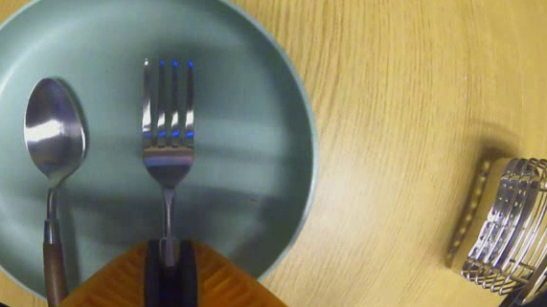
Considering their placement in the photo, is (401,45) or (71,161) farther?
(401,45)

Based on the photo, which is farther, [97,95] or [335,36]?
[335,36]

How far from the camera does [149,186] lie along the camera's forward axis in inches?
6.09

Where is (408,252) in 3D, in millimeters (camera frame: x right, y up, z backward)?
(97, -77, -191)

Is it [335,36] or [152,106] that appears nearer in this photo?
[152,106]

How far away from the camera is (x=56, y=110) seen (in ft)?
0.447

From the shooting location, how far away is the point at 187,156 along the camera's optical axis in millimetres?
142

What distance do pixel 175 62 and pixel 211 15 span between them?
34 mm

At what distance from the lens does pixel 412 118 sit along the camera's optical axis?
0.186 metres

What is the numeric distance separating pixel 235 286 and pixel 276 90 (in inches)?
4.09

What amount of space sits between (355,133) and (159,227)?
124 millimetres

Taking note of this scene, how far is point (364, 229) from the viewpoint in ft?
0.601

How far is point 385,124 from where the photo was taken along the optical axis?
183mm

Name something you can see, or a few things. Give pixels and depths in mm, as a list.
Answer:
- round pale-green plate (262, 54): 148 mm
- steel fork (168, 126): 143 mm
- table (376, 54): 181 mm

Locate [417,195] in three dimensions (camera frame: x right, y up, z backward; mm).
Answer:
(96, -32, -189)

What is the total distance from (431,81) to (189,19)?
160 mm

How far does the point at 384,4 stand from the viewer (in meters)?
0.182

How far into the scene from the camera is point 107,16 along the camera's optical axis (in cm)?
14.0
